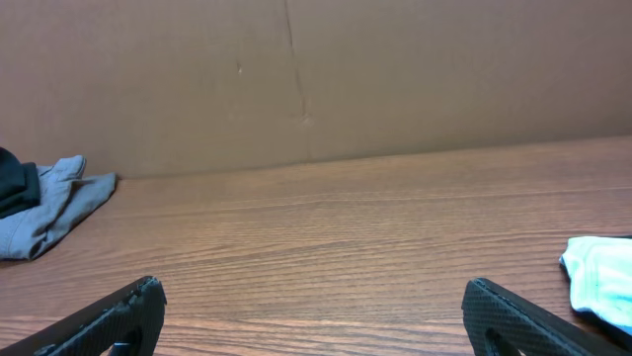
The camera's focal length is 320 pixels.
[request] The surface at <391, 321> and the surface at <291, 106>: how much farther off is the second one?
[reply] 30.0 cm
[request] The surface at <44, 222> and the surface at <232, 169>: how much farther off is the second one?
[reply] 17.2 cm
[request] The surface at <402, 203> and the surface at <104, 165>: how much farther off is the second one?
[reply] 25.7 cm
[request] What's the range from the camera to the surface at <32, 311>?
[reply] 38.0 cm
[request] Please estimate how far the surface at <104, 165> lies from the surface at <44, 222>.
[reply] 24.0 cm
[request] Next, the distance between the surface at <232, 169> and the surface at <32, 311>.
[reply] 38.3 cm
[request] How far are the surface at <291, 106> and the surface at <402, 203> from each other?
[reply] 27.0 cm
